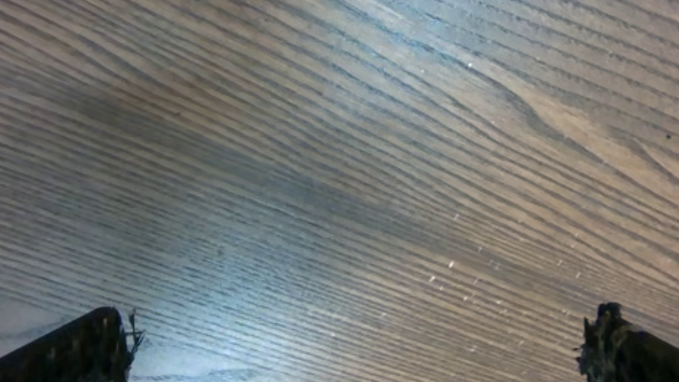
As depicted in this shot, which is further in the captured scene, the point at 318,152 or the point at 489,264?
the point at 489,264

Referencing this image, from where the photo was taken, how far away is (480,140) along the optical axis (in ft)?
0.650

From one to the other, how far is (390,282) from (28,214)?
0.481 ft

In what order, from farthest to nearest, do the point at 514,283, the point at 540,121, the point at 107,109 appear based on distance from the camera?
the point at 514,283, the point at 540,121, the point at 107,109

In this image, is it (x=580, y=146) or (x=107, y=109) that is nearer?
(x=107, y=109)

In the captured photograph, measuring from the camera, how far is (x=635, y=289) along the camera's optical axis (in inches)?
9.18

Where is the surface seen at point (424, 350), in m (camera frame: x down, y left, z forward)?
(0.075, -0.040, 0.229)

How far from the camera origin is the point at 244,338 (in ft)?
0.706

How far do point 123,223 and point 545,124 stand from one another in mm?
177

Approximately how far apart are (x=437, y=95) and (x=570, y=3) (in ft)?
0.213

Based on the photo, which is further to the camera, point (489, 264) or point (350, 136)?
point (489, 264)

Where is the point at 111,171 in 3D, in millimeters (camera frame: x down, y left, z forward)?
(-7, 86, 185)

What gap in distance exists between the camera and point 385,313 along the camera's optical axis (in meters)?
0.220

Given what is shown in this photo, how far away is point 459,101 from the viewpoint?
192mm

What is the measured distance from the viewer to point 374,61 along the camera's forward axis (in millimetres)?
182

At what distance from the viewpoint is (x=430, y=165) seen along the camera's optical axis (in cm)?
19.9

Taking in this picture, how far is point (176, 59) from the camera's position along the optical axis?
17.4cm

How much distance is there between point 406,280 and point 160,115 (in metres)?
0.124

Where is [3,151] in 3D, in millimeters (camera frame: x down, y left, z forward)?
(-15, 122, 178)

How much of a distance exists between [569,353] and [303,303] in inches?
5.47

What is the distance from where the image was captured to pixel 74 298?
0.200 m

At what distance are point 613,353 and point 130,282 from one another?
17.6 centimetres

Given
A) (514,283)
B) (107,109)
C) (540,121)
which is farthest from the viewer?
(514,283)
